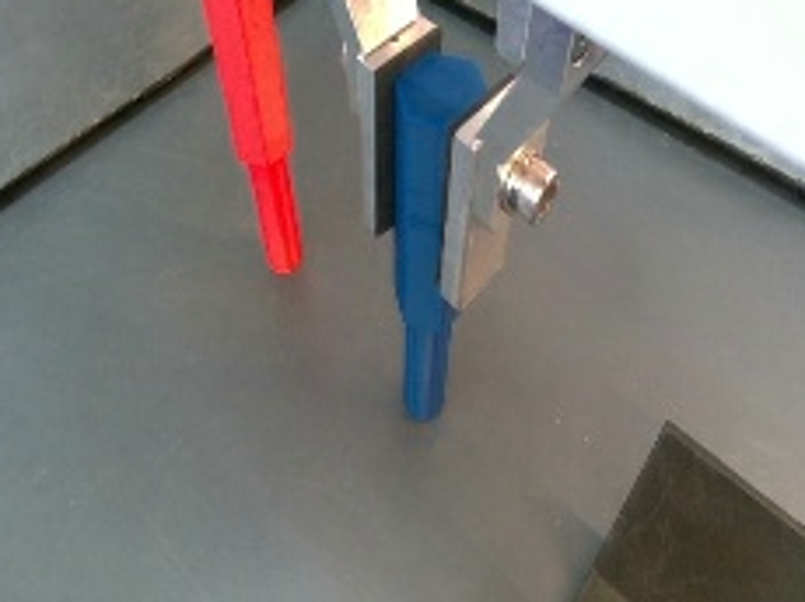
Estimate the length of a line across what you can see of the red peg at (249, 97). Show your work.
Physical size ≈ 2.1 cm
Opposite edges: (224, 102), (286, 90)
Size in pixels = √((286 - 224)² + (102 - 90)²) = 63 px
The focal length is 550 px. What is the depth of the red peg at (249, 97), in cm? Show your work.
Depth = focal length · physical size / size in pixels = 550 · 2.1 / 63 = 18.3 cm
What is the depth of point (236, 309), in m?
0.225
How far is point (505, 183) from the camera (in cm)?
11.7
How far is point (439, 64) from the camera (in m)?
0.140
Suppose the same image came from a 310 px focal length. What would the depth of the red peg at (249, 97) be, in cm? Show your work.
Depth = focal length · physical size / size in pixels = 310 · 2.1 / 63 = 10.3 cm
